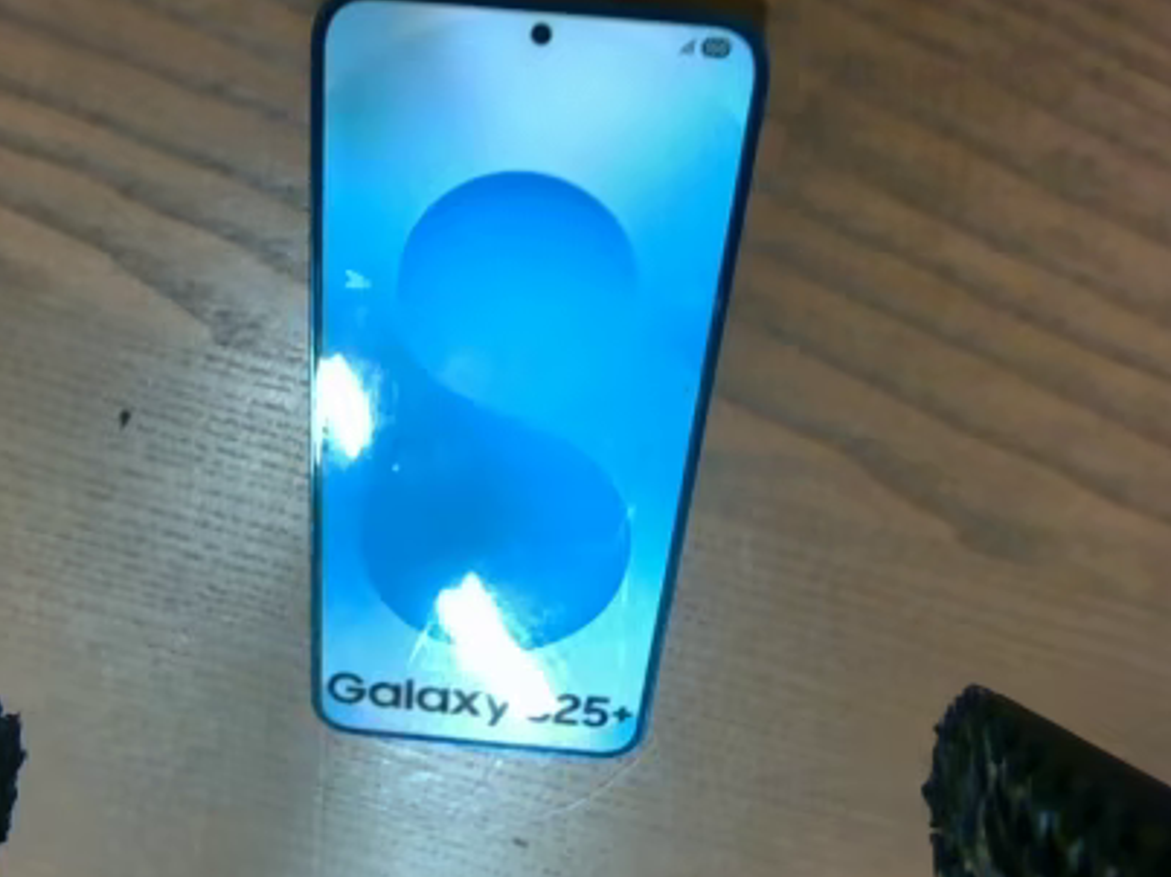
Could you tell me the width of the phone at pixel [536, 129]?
7.4 centimeters
